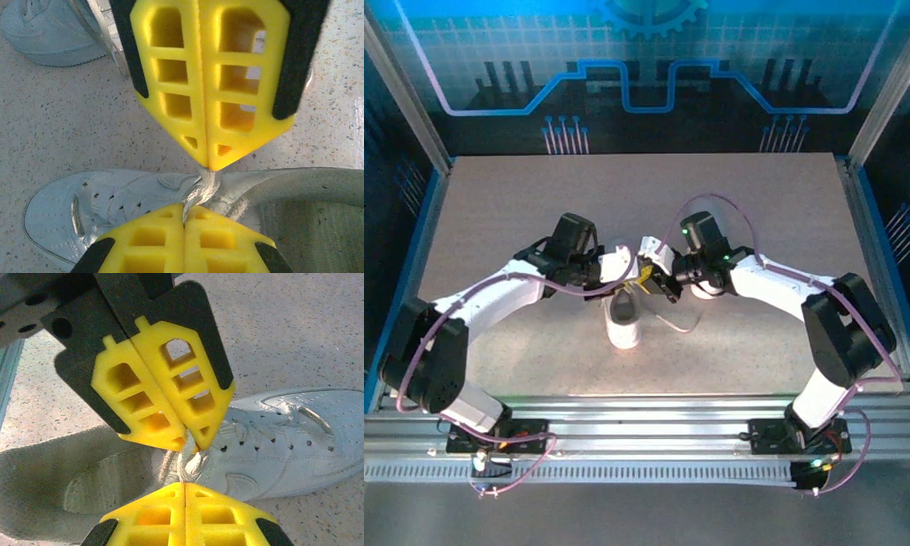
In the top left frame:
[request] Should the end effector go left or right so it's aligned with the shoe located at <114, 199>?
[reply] Looks like left.
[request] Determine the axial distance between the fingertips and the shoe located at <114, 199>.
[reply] Approx. 0.039 m.
